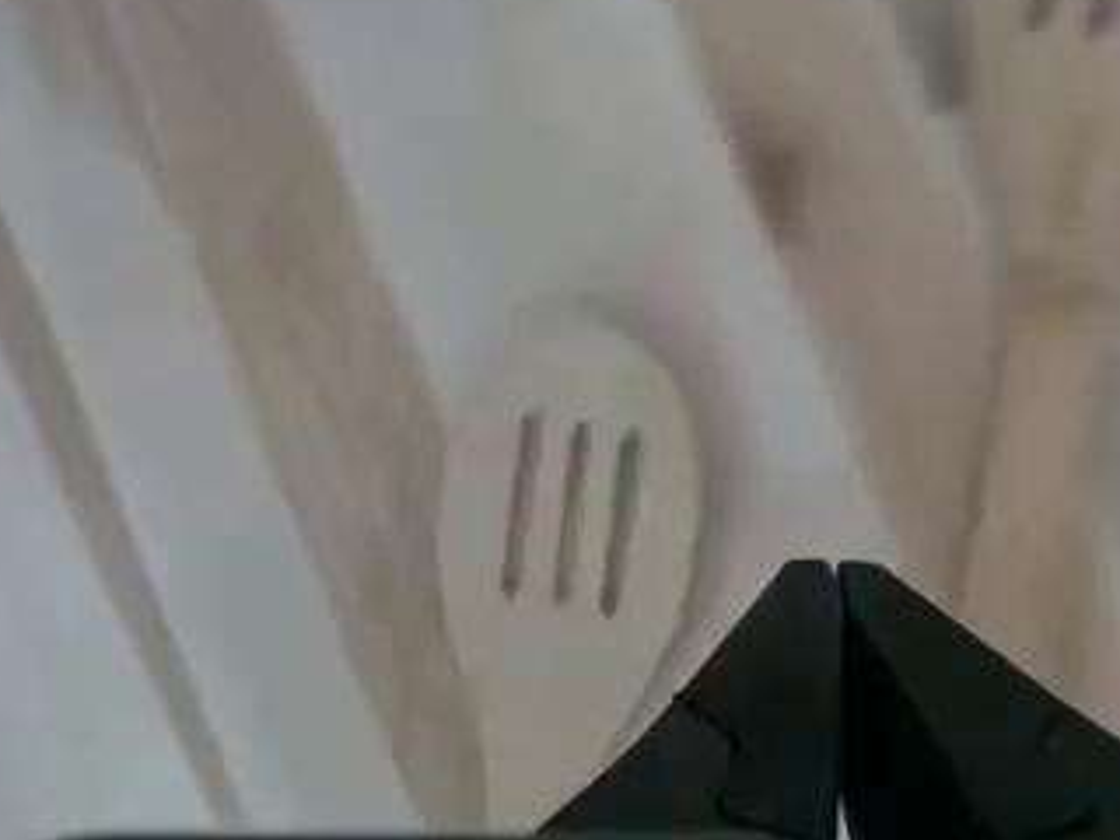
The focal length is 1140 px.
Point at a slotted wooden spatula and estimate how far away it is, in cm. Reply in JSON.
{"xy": [568, 495], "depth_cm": 26.2}
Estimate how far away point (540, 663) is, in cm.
26.6
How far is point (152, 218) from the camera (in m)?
0.281
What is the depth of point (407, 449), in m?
0.270
